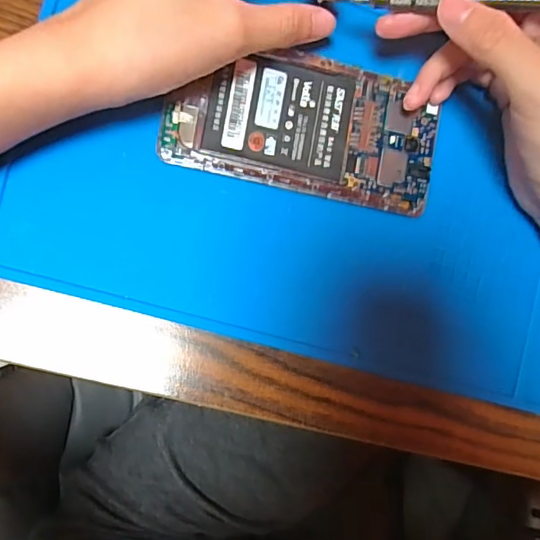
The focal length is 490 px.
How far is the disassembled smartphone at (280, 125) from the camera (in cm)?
25.4
